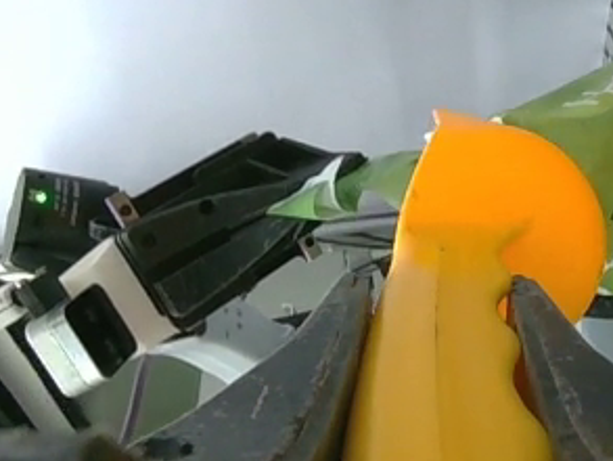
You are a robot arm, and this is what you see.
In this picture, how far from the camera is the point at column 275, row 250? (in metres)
0.445 metres
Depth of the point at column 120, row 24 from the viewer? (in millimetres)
832 millimetres
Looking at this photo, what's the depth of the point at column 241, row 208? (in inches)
16.5 inches
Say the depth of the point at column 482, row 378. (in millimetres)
102 millimetres
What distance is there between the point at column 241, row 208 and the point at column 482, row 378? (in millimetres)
323 millimetres
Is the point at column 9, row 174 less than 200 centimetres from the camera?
yes
